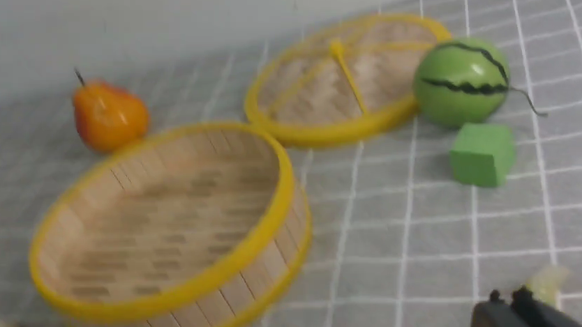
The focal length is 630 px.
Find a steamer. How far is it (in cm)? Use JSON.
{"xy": [248, 289], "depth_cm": 44.8}
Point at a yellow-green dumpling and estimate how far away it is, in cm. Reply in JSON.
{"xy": [549, 279], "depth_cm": 40.3}
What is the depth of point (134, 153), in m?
0.60
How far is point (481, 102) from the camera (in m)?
0.51
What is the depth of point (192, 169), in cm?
60.0
